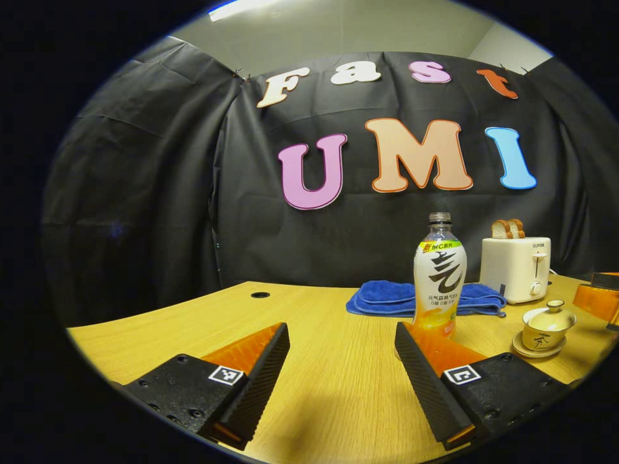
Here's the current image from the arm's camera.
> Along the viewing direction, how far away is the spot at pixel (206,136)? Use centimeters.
84
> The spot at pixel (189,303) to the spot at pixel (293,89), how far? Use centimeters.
119
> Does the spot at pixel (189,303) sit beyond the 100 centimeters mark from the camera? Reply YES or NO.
NO
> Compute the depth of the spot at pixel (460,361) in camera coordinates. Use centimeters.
6
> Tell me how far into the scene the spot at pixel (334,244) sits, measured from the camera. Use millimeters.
760
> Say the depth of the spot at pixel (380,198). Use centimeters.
68
